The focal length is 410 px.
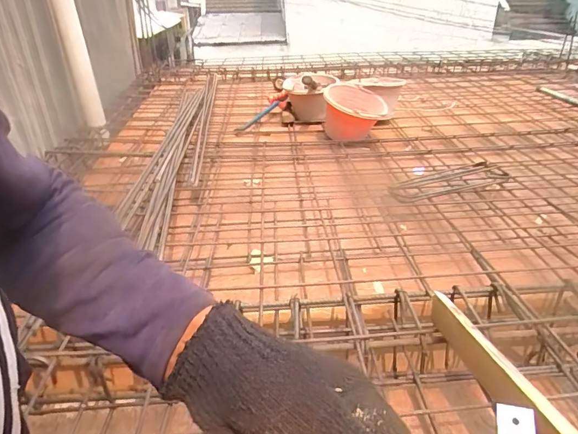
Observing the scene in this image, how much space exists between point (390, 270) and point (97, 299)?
77.1 centimetres

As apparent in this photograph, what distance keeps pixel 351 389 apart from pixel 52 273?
0.206 meters

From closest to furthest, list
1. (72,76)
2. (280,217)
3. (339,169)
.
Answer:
1. (280,217)
2. (339,169)
3. (72,76)

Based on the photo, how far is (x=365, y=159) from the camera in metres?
1.544

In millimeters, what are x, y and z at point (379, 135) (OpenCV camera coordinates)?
(406, -362, 1836)

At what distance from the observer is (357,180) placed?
1345 millimetres

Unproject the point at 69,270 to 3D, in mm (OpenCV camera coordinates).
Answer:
(-145, 36, 280)

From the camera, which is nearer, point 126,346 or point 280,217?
point 126,346

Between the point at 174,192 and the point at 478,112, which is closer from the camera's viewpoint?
the point at 174,192

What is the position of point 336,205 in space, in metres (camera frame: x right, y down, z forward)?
(0.138, -0.034, 1.191)

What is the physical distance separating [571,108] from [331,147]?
143.1cm

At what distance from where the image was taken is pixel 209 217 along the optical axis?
1.142 m

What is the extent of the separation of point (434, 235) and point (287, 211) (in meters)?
0.377

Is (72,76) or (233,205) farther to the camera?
(72,76)

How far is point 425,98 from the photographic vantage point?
96.20 inches

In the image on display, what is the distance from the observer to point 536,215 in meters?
1.133

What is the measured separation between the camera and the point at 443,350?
0.911 metres

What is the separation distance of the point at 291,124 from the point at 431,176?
0.787 m

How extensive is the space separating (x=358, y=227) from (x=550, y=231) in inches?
18.91

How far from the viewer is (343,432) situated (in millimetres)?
206

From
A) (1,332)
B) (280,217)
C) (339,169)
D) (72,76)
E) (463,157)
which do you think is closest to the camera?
(1,332)

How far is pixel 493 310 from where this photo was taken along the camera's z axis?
85.5cm

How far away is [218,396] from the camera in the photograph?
0.220 m
